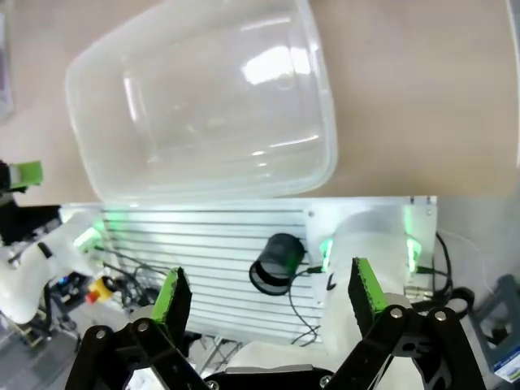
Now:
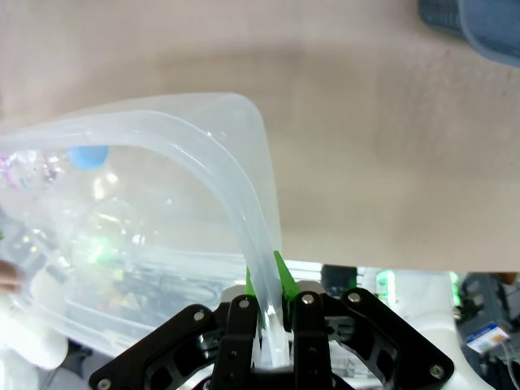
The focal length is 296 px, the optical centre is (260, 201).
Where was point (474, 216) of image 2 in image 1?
[347, 113]
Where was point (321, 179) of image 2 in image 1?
[189, 105]
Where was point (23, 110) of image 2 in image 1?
[28, 103]
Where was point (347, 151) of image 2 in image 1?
[201, 75]
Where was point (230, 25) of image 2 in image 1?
[125, 14]
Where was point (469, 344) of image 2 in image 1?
[497, 373]
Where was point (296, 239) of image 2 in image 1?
[187, 171]
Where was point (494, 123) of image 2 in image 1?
[322, 10]
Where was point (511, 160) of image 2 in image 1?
[363, 39]
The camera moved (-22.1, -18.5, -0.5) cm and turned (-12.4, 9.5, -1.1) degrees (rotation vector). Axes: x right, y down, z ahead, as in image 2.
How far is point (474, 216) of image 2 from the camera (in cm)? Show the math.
In image 1: (347, 113)
Lens distortion: too large to triangulate
Depth ≈ 30.6 cm
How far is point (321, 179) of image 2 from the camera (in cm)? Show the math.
In image 1: (189, 105)
Lens distortion: too large to triangulate
Depth ≈ 33.0 cm
